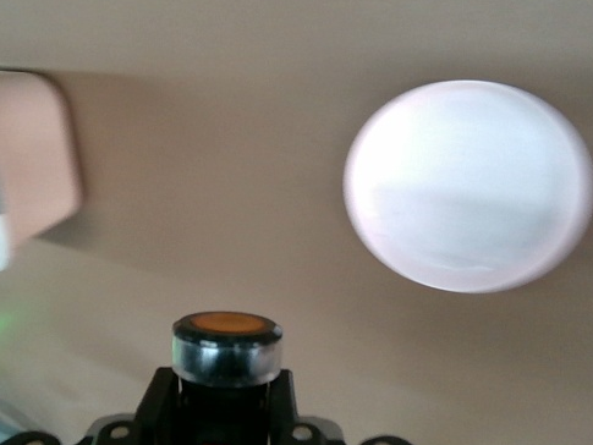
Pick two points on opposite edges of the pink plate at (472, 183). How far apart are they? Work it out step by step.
Actual span ≈ 18.6 cm
Opposite edges: (469, 81), (469, 292)
Span in pixels = 292 - 81 = 211 px
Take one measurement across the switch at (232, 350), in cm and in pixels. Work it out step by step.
Actual span ≈ 3.3 cm
Opposite edges: (171, 350), (281, 350)
Span in pixels = 281 - 171 = 110 px
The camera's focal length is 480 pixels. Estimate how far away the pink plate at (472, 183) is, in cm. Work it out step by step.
Depth = focal length * actual span / span in pixels = 480 * 18.6 / 211 = 42.3 cm
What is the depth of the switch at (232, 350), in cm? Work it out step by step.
Depth = focal length * actual span / span in pixels = 480 * 3.3 / 110 = 14.4 cm
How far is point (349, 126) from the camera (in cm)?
43.4
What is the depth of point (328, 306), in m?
0.523
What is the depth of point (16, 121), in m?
0.523
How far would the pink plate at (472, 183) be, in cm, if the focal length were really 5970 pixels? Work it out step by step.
Depth = focal length * actual span / span in pixels = 5970 * 18.6 / 211 = 526.3 cm
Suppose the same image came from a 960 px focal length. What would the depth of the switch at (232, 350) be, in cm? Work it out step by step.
Depth = focal length * actual span / span in pixels = 960 * 3.3 / 110 = 28.8 cm
